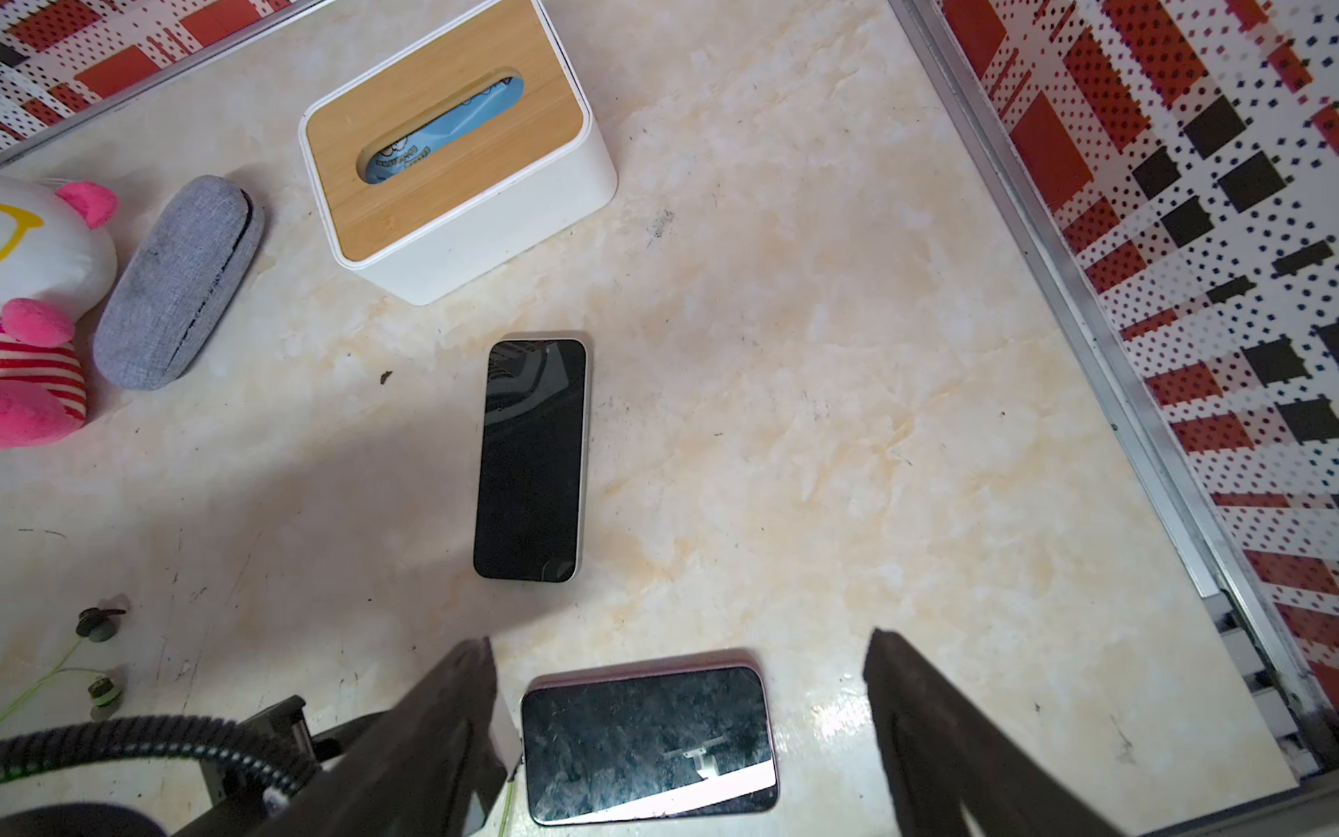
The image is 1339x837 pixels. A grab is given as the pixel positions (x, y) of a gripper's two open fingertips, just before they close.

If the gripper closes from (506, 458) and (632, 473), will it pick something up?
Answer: No

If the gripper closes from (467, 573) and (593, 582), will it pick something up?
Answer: No

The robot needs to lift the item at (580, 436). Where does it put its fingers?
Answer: [[473, 458], [600, 458]]

